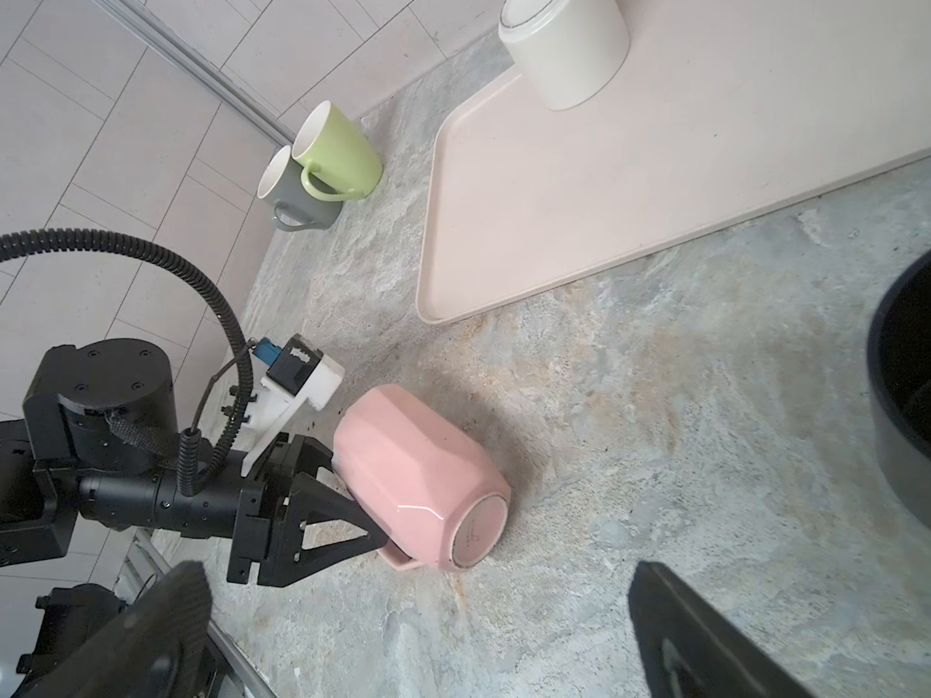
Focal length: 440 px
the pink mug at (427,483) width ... 82mm
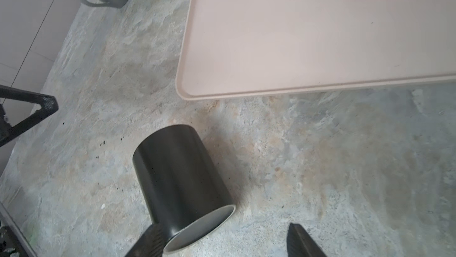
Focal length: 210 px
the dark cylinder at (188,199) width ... 77mm
